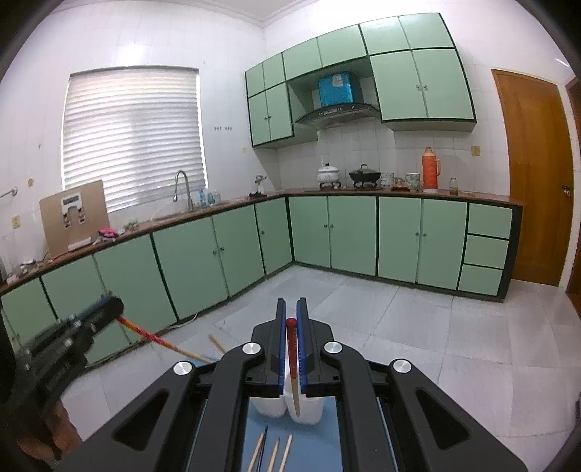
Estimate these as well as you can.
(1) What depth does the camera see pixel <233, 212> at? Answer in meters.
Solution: 1.748 m
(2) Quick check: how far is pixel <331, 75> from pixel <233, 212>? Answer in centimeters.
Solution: 166.0 cm
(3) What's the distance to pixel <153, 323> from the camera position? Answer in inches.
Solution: 51.4 in
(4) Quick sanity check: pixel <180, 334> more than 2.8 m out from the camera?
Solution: no
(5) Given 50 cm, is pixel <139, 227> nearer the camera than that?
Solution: no
